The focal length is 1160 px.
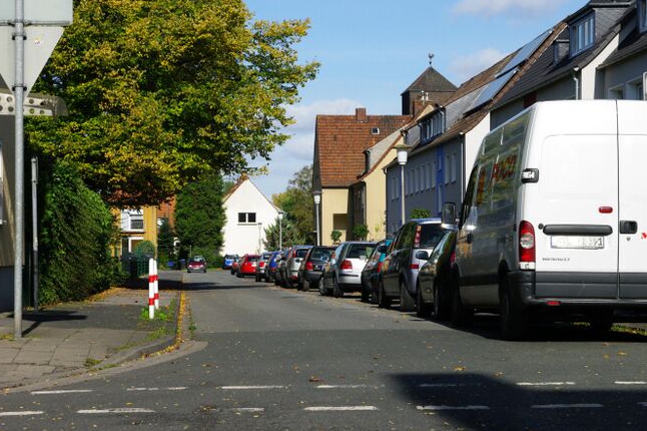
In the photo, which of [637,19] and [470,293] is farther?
[637,19]

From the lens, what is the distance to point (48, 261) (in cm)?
2295

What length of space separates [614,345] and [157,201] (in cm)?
2845

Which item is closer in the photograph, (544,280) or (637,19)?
(544,280)

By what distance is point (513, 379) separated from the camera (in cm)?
1008

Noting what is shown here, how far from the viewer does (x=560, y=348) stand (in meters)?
13.2

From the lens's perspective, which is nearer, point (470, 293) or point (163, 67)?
point (470, 293)

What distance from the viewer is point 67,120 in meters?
35.6

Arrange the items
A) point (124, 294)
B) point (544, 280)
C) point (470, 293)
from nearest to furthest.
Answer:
point (544, 280) → point (470, 293) → point (124, 294)

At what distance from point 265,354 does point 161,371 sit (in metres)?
1.93

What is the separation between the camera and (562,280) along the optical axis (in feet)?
44.1

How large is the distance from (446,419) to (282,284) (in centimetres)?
4287

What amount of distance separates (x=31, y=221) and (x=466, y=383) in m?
14.1

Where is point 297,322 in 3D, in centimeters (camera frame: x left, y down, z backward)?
(43, 181, -1966)

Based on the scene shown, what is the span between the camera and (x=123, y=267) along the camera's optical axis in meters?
51.4

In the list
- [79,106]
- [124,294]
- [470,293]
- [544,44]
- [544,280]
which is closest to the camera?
[544,280]

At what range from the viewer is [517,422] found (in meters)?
7.63

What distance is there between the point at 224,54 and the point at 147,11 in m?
2.85

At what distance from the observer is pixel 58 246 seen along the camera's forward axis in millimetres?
23343

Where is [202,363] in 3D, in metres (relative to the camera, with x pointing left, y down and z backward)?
(1.27, 1.56, -12.18)

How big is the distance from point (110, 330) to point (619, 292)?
6.67 meters

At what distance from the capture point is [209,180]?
4258 cm

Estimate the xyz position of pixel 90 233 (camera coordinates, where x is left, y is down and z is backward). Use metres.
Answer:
(5.27, 0.40, -26.14)
